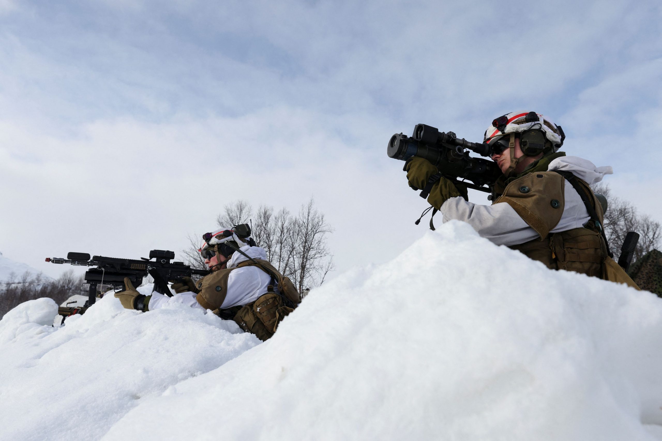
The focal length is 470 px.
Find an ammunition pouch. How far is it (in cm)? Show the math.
Position in the image: (262, 315)
Opposite edges: (239, 327), (284, 304)
Apparent size = sqrt((284 - 239)^2 + (327 - 304)^2) = 51 px
Actual size: about 26.4 cm
Distance from the camera = focal length * actual size / apparent size = 470 * 26.4 / 51 = 243.3 cm
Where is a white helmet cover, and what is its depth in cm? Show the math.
Position in the image: (523, 126)
Opposite edges: (490, 125), (562, 130)
Apparent size = sqrt((562 - 490)^2 + (130 - 125)^2) = 72 px
Actual size: about 23.9 cm
Distance from the camera = focal length * actual size / apparent size = 470 * 23.9 / 72 = 156.0 cm
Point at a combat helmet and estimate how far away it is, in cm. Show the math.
Position in the image: (527, 135)
Opposite edges: (483, 136), (564, 134)
Apparent size = sqrt((564 - 483)^2 + (136 - 134)^2) = 81 px
Actual size: about 26.6 cm
Distance from the camera = focal length * actual size / apparent size = 470 * 26.6 / 81 = 154.3 cm
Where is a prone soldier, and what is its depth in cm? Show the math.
Position in the image: (229, 285)
Opposite edges: (124, 283), (295, 289)
Apparent size = sqrt((295 - 124)^2 + (289 - 283)^2) = 171 px
Actual size: about 94.0 cm
Distance from the camera = focal length * actual size / apparent size = 470 * 94.0 / 171 = 258.4 cm
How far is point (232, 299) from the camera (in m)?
2.508
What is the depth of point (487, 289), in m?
0.741
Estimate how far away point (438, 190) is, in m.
1.437
